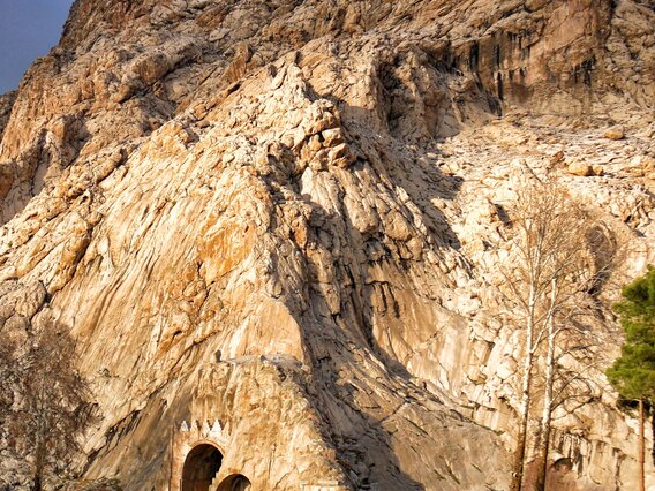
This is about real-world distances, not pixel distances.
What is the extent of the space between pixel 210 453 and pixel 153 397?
766cm

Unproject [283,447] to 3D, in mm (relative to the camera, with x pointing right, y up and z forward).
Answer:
(-2915, -13131, 65468)

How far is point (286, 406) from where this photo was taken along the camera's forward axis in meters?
66.9

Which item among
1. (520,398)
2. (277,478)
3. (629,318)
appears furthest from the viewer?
(520,398)

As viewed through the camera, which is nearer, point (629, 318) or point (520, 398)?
point (629, 318)

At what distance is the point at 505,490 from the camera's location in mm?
71021

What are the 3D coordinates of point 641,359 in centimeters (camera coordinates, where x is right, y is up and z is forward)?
(1530, -563, 5164)

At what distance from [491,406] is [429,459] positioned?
9908 millimetres

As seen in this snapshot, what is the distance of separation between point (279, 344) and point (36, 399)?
18424 millimetres

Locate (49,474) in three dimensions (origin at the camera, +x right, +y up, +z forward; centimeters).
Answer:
(-2148, -1771, 7629)

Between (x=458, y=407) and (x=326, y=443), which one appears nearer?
(x=326, y=443)

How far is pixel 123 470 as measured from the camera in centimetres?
7188

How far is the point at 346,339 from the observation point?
79.5m

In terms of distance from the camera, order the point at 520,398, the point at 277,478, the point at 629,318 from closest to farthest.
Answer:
the point at 629,318, the point at 277,478, the point at 520,398

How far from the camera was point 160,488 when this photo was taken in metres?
68.1

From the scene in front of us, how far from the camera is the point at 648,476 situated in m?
74.1

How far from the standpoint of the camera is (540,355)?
78435mm

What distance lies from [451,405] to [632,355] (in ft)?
91.6

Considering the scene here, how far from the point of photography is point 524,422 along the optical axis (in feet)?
167

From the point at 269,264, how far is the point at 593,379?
85.0 feet

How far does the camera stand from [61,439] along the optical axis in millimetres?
75067

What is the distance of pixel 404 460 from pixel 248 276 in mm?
19336
